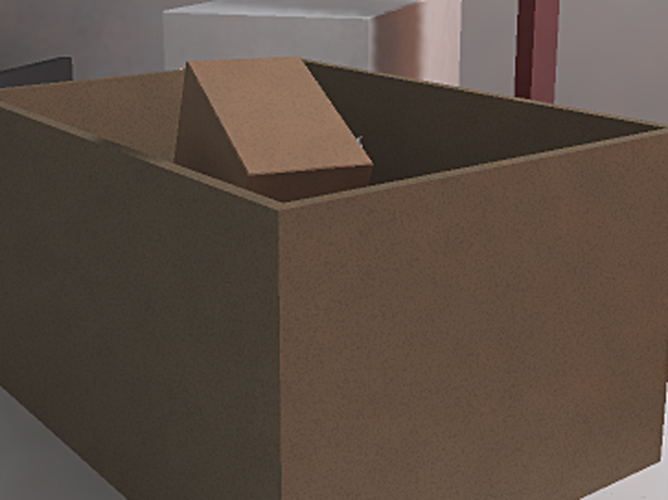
**Question:** Are the camera and the point at (665, 449) separated by more than 180 cm?
**Answer:** No.

**Question:** Are the camera and the point at (94, 326) separated by more than 100 cm?
**Answer:** No.

**Question:** Are the camera and the point at (416, 215) separated by more than 22 cm?
**Answer:** Yes.

**Question:** Are the camera and the point at (352, 21) separated by more than 400 cm?
**Answer:** No.

**Question:** Are the camera and the point at (516, 311) separated by more than 130 cm?
**Answer:** No.

**Question:** Are the camera and the point at (276, 170) separated by more than 20 cm?
**Answer:** Yes.

**Question:** Estimate depth: the point at (304, 471). Use centimeters. Reply in plain English.
**Answer:** It's 53.7 cm away.

